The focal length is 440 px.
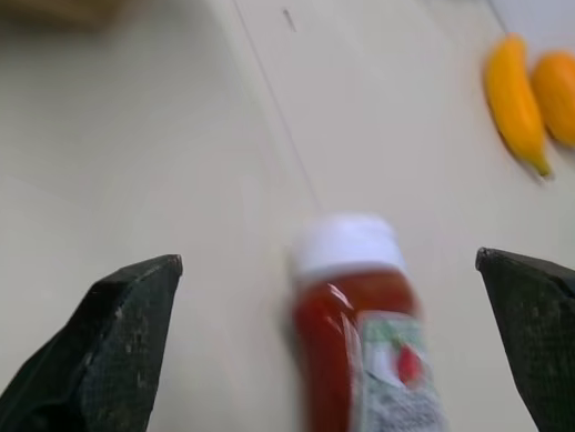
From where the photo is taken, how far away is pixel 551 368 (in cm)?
7.3

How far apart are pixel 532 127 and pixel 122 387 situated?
0.454 meters

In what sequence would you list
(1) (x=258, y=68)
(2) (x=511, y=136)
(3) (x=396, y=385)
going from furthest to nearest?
1. (2) (x=511, y=136)
2. (1) (x=258, y=68)
3. (3) (x=396, y=385)

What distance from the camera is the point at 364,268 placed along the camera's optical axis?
187 millimetres

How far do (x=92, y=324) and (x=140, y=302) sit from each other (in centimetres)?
1.2

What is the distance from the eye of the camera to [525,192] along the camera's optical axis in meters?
0.431

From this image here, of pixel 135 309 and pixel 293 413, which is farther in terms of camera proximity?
pixel 293 413

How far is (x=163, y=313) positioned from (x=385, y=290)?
114mm

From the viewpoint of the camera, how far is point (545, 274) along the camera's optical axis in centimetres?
7.7

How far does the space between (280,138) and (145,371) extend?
8.21 inches

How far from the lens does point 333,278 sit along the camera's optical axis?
18.5cm

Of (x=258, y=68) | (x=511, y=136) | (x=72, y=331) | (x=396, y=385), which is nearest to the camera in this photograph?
(x=72, y=331)

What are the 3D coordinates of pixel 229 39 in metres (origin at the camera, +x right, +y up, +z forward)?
(-0.038, 0.115, 0.290)

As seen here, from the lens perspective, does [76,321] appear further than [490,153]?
No

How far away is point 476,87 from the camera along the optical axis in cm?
47.5

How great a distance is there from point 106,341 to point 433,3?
21.64 inches

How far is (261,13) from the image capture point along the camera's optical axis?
1.059ft

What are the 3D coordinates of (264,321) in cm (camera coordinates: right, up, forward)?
(-1.0, -4.7, 19.6)

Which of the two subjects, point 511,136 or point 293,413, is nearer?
point 293,413

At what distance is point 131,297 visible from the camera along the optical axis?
2.90 inches

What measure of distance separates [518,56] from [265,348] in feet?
1.452

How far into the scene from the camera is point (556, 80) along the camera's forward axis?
1.577 ft

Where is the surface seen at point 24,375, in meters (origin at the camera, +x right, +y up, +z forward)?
(-0.036, -0.022, 0.059)
